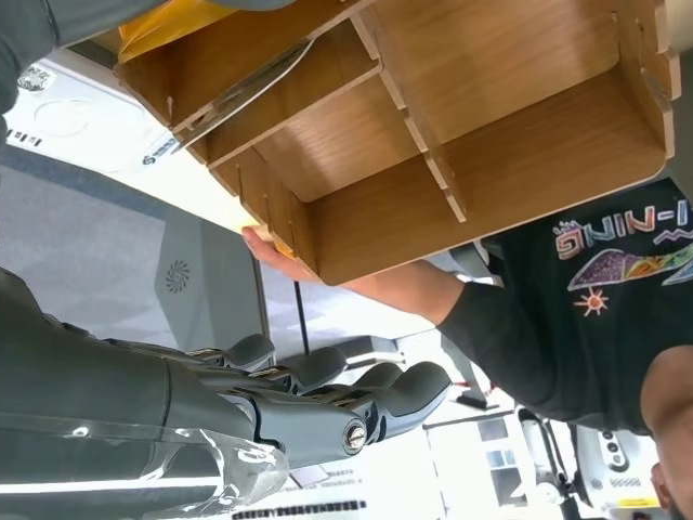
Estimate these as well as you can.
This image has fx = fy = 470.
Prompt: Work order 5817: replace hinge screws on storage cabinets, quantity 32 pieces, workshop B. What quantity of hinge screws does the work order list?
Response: 32 pieces

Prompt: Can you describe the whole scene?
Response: A dark robotic hand with jointed fingers reaches in from the left, with clear plastic around part of it. A person in a black T-shirt with a colourful print is holding a divided wooden tray, which is empty in the compartments that can be seen clearly. White and grey equipment and a bright room are visible behind them.

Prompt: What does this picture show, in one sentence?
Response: A person in a black T-shirt holds a wooden tray with compartments near a dark robotic hand in an indoor workspace.

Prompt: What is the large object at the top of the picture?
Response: A wooden tray with compartments

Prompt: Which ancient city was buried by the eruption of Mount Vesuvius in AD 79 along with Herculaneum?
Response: Pompeii

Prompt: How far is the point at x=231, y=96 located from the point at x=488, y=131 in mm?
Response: That's roughly 146 mm.

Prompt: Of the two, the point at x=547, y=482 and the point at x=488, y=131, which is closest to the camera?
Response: Looks like the point at x=488, y=131.

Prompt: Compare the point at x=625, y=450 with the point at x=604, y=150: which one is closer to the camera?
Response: The point at x=604, y=150.

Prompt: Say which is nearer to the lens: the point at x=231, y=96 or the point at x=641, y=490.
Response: That would be the point at x=231, y=96.

